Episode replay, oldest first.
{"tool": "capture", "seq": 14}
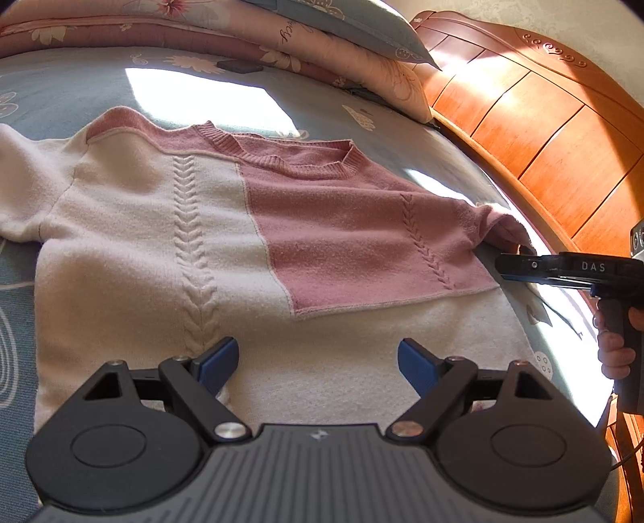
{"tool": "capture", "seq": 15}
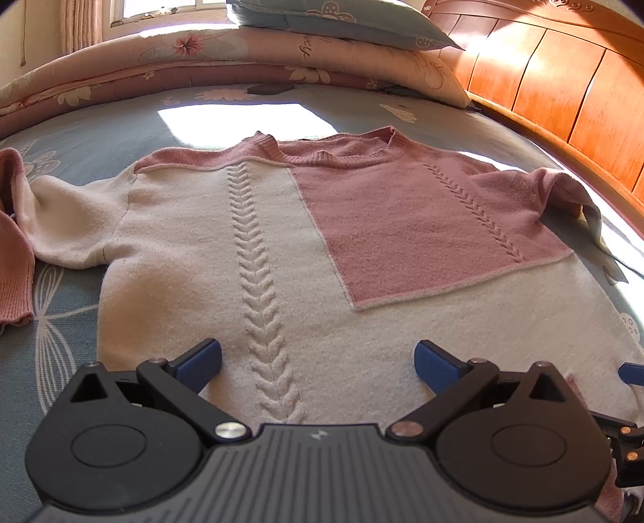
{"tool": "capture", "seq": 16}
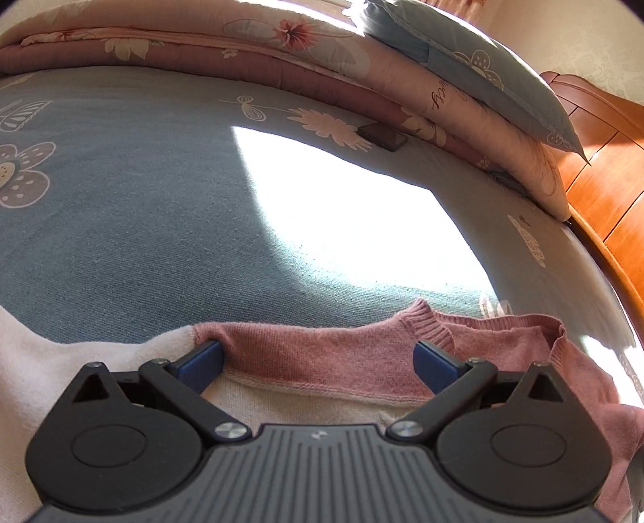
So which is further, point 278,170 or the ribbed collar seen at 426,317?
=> point 278,170
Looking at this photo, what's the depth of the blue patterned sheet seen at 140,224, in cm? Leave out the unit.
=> 18.3
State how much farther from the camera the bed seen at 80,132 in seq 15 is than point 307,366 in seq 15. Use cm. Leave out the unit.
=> 25.2
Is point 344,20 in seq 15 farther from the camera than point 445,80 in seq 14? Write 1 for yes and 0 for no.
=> 0
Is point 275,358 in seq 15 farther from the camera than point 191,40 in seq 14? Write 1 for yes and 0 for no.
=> 0
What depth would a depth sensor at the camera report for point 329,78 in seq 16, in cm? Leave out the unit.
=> 53.8
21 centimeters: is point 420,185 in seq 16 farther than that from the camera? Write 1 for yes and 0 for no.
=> 1
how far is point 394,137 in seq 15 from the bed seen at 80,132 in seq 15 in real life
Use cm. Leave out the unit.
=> 57.6
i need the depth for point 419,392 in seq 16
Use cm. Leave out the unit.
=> 16.3
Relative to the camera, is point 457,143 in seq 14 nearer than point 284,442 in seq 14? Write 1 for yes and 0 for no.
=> 0
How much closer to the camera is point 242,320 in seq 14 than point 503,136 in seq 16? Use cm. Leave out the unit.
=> 41.1
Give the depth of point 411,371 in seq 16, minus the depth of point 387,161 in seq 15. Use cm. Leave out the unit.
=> -16.7
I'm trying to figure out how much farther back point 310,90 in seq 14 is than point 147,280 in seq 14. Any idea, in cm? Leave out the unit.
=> 49.0
